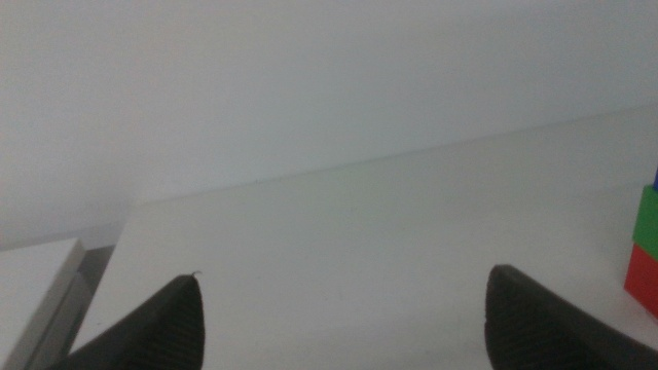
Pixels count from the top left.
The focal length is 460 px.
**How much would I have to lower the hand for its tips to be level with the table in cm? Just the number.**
21.7

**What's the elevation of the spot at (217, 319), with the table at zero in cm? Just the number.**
0.0

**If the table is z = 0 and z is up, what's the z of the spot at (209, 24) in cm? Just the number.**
21.9

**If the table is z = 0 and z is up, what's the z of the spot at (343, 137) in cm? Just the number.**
4.3

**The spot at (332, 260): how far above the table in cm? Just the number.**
0.0

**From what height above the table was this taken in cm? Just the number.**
30.1

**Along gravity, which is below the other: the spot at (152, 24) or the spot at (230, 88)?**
spot at (230, 88)

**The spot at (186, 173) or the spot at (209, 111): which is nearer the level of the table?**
spot at (186, 173)

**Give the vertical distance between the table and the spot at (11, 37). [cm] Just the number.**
24.4

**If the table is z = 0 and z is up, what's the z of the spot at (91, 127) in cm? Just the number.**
12.3

